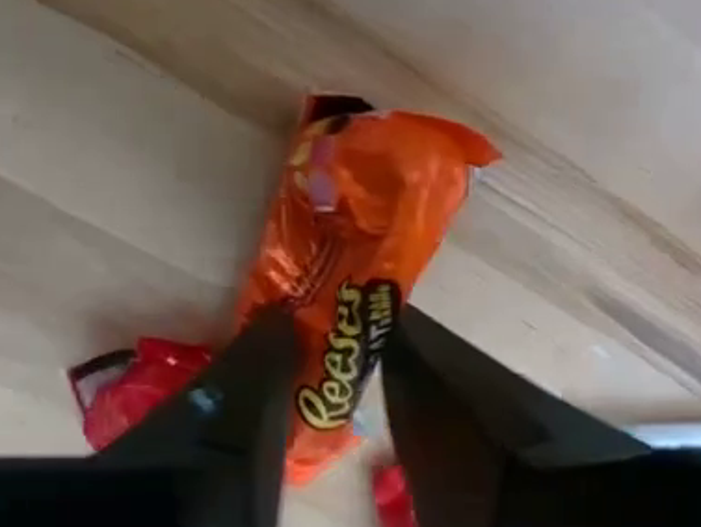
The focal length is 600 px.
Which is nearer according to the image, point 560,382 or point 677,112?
point 677,112

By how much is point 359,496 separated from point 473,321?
0.187ft

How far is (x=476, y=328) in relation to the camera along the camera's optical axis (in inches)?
5.38

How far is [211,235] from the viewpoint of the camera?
0.115m

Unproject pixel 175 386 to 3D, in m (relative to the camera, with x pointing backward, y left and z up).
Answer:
(-0.112, 0.033, -0.023)

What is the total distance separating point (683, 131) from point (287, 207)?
7.9 centimetres

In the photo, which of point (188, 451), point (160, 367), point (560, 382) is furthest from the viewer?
point (560, 382)

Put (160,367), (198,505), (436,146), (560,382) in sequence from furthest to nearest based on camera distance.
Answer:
(560,382) > (160,367) > (436,146) > (198,505)

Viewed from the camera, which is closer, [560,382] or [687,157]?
[687,157]

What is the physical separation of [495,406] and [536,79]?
0.217 ft

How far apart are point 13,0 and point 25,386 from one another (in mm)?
79

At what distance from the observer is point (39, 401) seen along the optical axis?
128mm

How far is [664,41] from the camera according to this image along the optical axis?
0.366 ft

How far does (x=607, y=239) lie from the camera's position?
130mm

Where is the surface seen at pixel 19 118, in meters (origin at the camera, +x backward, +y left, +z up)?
(-0.098, 0.058, 0.025)

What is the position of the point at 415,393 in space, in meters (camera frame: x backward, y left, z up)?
(-0.088, -0.009, -0.018)

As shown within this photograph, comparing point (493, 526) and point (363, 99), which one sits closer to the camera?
point (493, 526)

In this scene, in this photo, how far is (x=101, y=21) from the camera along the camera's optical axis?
9.3 cm

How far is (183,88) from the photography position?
0.331ft

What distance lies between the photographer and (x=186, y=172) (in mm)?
108

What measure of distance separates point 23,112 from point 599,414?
5.69 inches

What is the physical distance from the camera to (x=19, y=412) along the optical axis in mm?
128

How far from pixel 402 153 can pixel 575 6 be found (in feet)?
0.150
